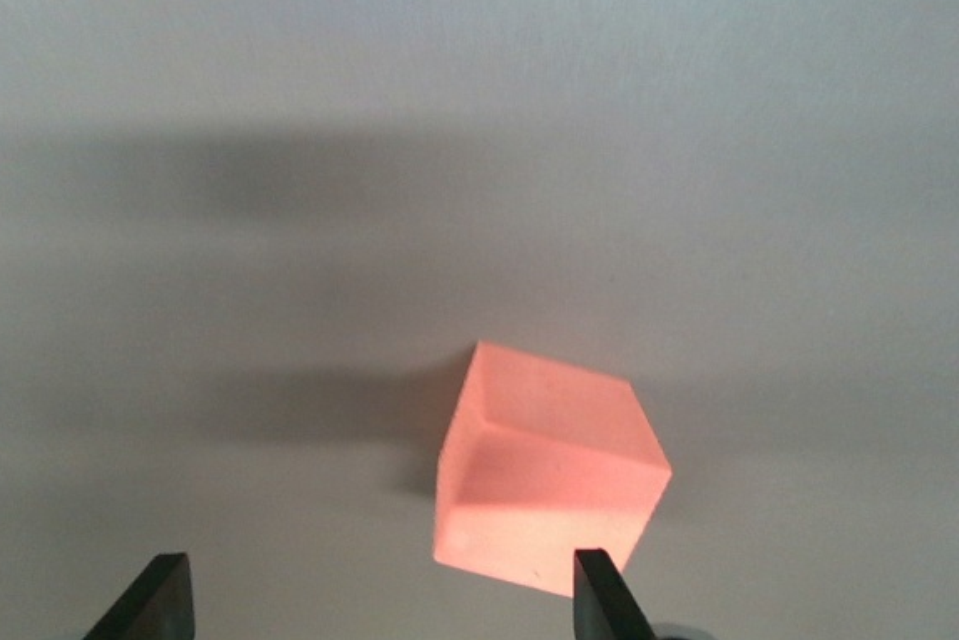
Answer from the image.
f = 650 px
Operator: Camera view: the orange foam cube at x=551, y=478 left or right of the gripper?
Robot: right
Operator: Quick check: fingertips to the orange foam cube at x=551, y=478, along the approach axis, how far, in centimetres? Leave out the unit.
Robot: 3.4
